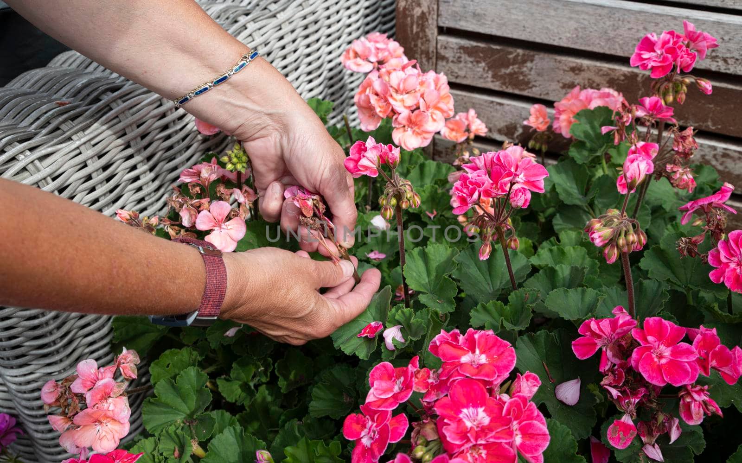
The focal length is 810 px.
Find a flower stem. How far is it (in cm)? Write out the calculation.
Pixel: (402, 252)
Edges: (398, 204), (407, 308)
Apparent size = √((407 - 398)² + (308 - 204)²) = 104 px
True size ≈ 8.1 cm
Depth = focal length · true size / apparent size = 810 · 8.1 / 104 = 63.1 cm
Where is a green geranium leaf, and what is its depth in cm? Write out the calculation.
Pixel: (560, 374)
Edges: (536, 332), (589, 434)
Apparent size = √((589 - 536)² + (434 - 332)²) = 115 px
True size ≈ 8.3 cm
Depth = focal length · true size / apparent size = 810 · 8.3 / 115 = 58.5 cm
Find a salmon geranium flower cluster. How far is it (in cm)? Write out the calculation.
Pixel: (92, 405)
Edges: (67, 451), (124, 349)
Apparent size = √((124 - 67)² + (451 - 349)²) = 117 px
True size ≈ 8.7 cm
Depth = focal length · true size / apparent size = 810 · 8.7 / 117 = 60.2 cm
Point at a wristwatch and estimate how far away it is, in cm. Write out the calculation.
Pixel: (208, 290)
Edges: (189, 326), (217, 249)
Apparent size = √((217 - 189)² + (326 - 249)²) = 82 px
True size ≈ 5.4 cm
Depth = focal length · true size / apparent size = 810 · 5.4 / 82 = 53.3 cm
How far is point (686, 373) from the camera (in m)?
0.49
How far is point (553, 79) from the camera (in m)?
0.87
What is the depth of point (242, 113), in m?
0.66
